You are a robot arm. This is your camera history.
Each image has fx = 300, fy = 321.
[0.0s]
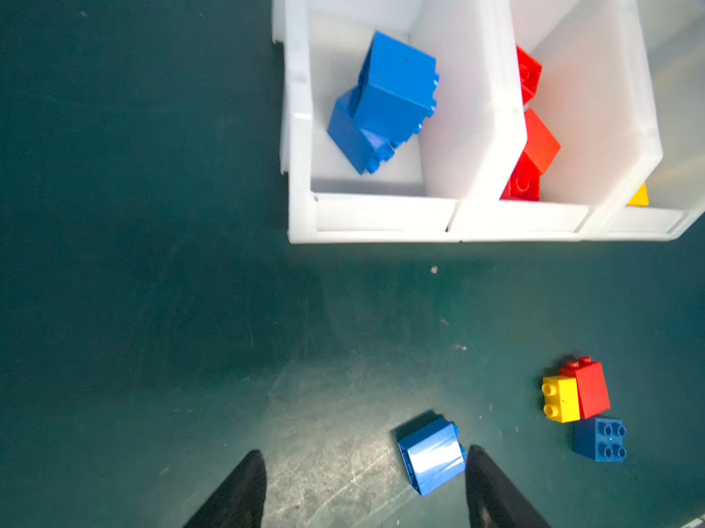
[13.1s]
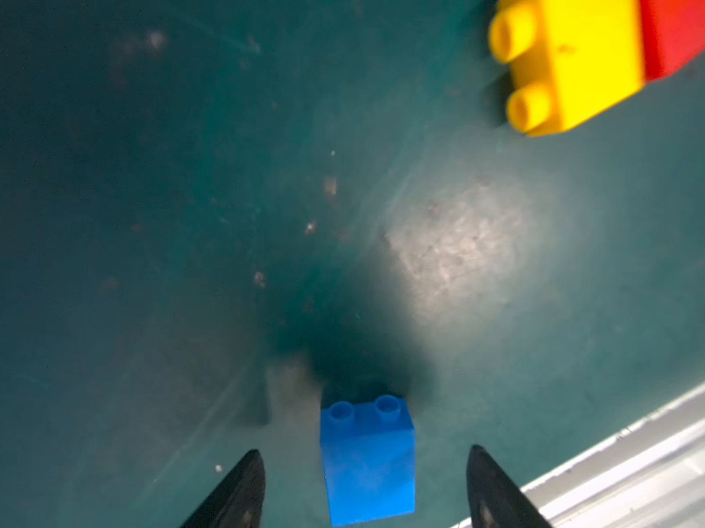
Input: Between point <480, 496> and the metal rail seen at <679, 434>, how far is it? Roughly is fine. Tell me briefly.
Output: Best guess: 14 centimeters.
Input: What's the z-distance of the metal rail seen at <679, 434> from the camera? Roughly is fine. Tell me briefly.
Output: Estimated at 13 centimeters.
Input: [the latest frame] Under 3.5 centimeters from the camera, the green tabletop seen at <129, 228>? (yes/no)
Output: no
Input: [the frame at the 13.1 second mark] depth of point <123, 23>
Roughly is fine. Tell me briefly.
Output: Close to 7 centimeters.
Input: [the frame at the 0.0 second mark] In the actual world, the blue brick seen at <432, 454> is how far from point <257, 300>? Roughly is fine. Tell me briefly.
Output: Approximately 15 centimeters.
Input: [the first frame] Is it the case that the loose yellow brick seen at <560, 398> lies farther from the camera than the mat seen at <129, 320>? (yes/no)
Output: yes
